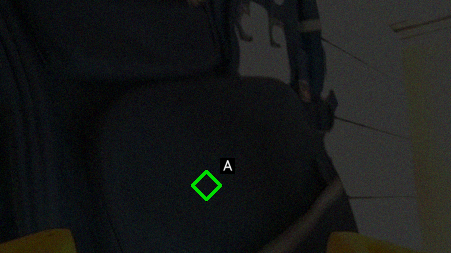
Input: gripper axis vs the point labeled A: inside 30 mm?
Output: no
